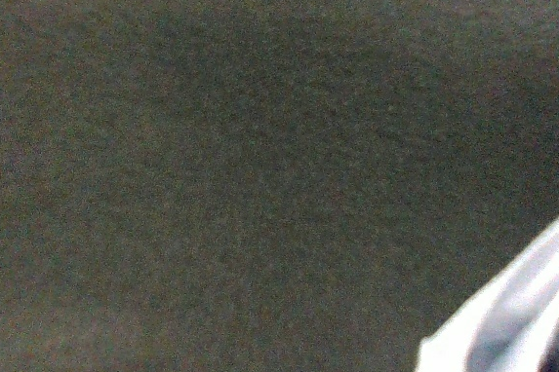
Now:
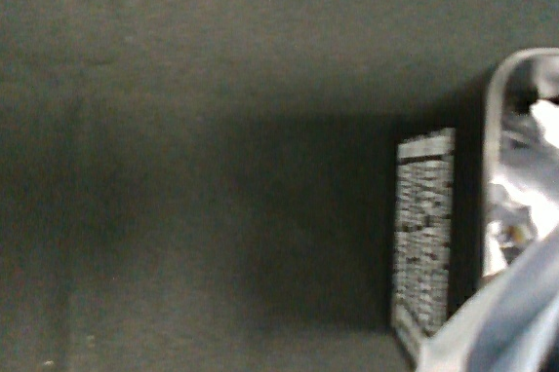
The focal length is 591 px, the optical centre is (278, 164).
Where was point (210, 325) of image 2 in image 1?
out of view
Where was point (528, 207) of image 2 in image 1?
out of view
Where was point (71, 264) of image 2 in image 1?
out of view
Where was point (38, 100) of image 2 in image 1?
out of view
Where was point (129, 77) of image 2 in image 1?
out of view
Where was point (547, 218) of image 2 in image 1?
out of view
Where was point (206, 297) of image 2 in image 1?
out of view
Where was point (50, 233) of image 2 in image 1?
out of view
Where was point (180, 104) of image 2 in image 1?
out of view
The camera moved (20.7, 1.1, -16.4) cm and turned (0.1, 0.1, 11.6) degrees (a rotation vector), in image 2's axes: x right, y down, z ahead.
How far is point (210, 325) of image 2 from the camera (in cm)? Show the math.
In image 1: out of view, so can't triangulate
Depth ≈ 25.7 cm
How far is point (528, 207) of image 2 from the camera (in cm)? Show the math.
In image 1: out of view, so can't triangulate
Depth ≈ 19.3 cm
